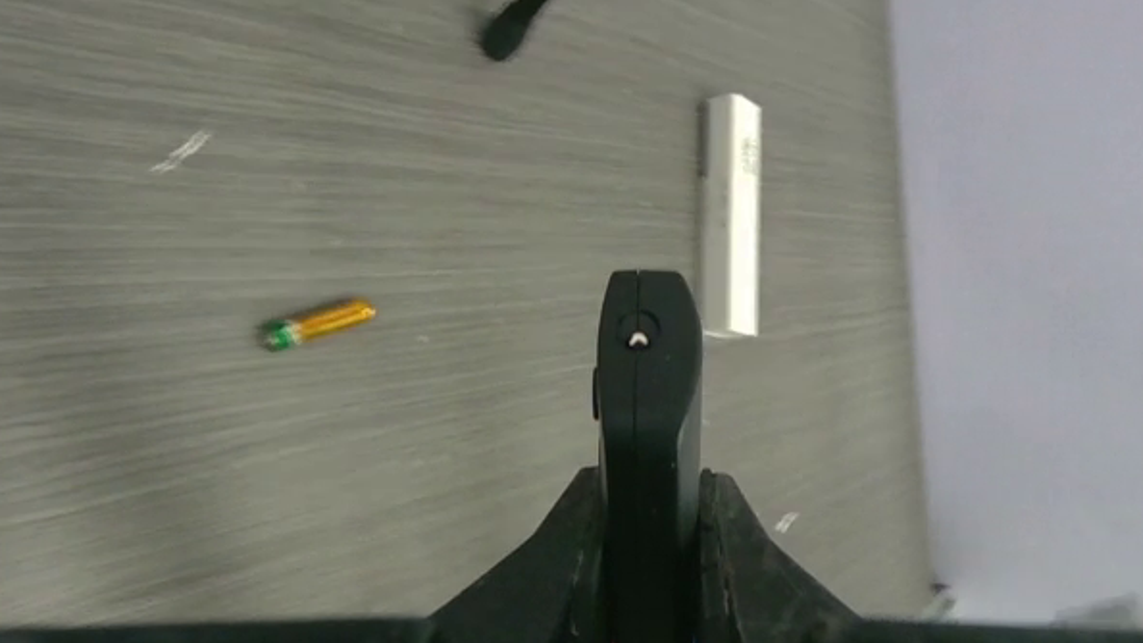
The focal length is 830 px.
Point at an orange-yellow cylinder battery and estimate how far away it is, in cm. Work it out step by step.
Pixel: (293, 332)
Opposite edges: (262, 340), (371, 307)
Size in the image = sqrt((371 - 262)^2 + (340 - 307)^2) = 114 px
Actual size: about 4.2 cm
Distance = focal length * actual size / size in the image = 830 * 4.2 / 114 = 30.6 cm
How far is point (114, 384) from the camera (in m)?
0.263
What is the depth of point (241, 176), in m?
0.298
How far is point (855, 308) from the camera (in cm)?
71.2
